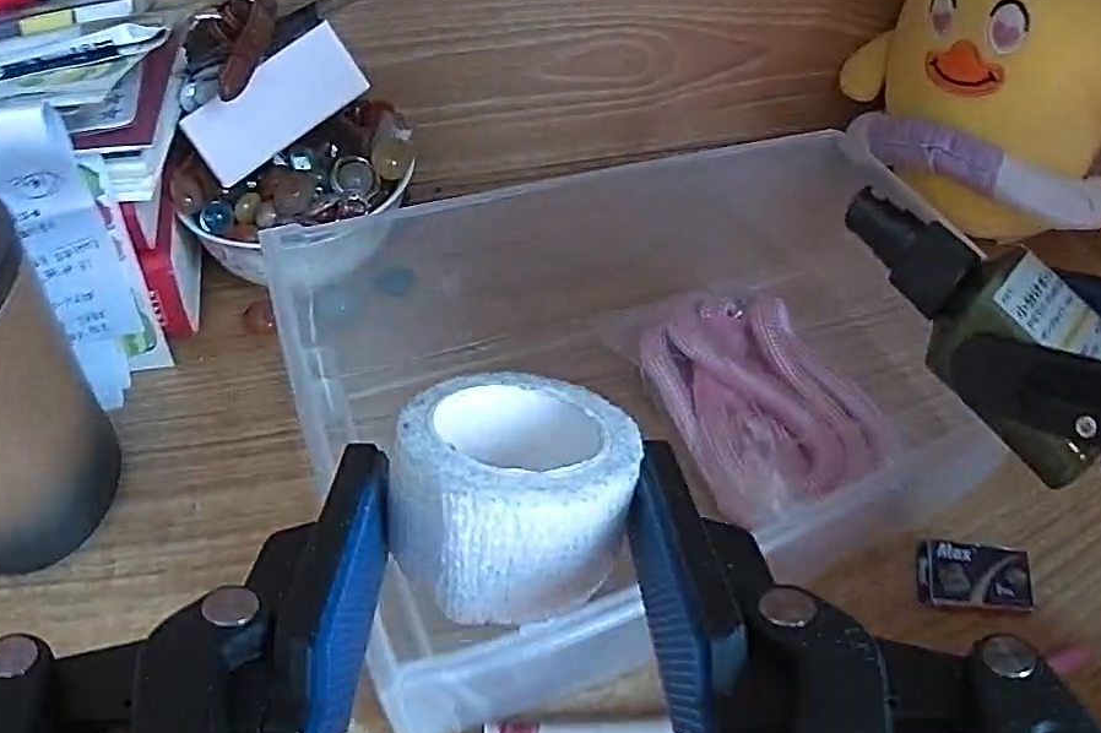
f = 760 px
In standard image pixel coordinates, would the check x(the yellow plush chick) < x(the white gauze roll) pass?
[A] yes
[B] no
B
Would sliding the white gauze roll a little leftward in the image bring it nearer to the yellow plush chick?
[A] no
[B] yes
A
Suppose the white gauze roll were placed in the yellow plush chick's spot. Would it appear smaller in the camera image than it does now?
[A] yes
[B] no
A
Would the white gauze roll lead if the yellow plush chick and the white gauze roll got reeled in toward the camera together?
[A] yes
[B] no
A
